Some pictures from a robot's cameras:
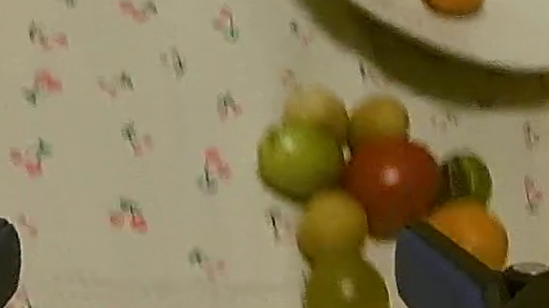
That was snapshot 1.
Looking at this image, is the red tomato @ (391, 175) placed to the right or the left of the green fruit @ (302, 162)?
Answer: right
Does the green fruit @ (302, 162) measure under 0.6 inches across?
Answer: no
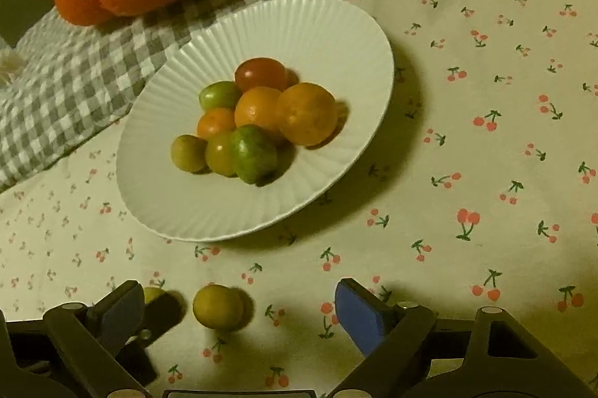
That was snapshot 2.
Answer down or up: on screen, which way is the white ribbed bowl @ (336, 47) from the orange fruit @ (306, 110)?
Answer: up
